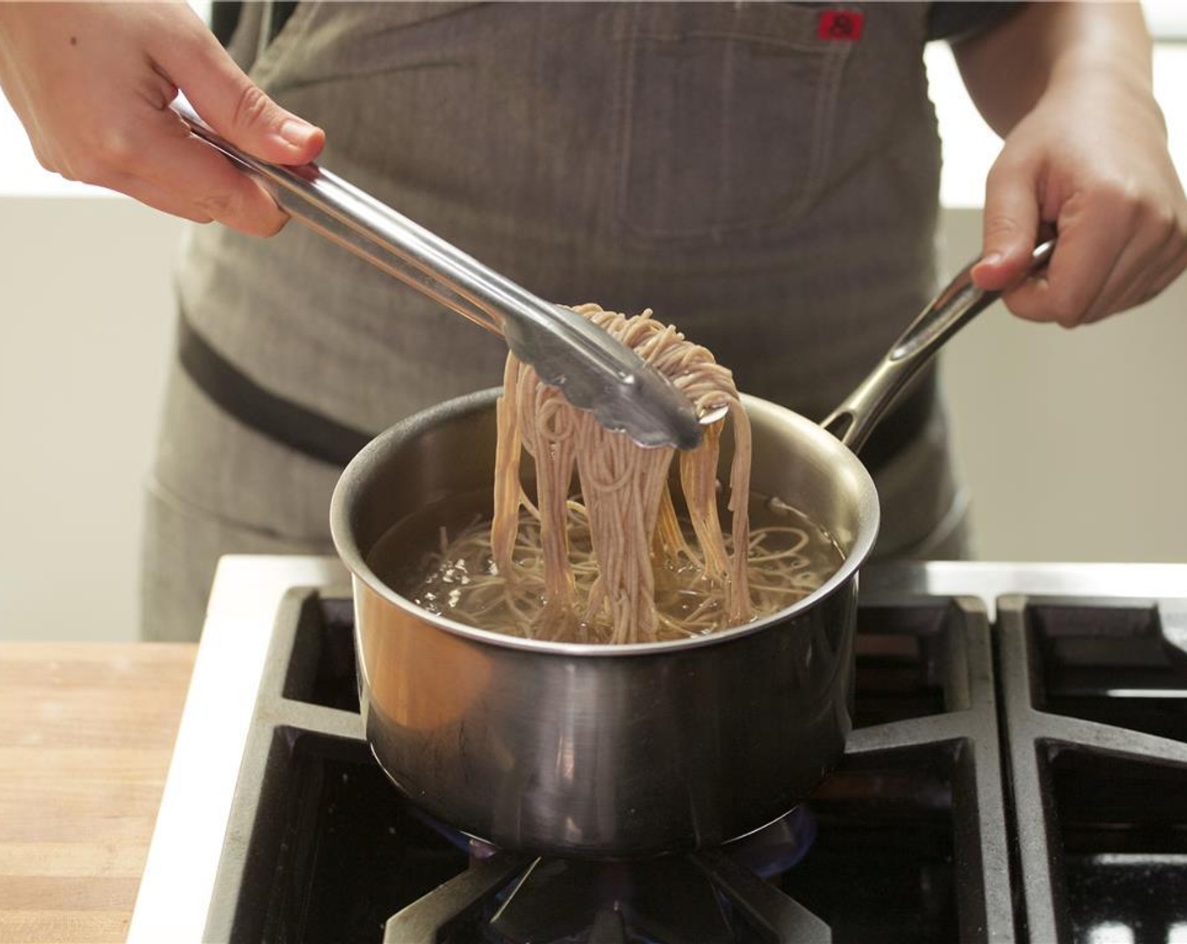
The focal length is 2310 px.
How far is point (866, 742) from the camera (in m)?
0.86
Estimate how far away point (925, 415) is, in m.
1.28
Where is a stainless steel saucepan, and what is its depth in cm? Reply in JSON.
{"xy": [622, 700], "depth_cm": 76.1}
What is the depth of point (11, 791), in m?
0.89
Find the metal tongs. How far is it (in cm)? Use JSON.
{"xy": [482, 302], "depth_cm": 80.6}
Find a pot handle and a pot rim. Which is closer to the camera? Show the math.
Pot handle: at (915, 351), depth ≈ 97.2 cm
Pot rim: at (582, 648), depth ≈ 74.8 cm
Comparison: 74.8 < 97.2
Answer: pot rim
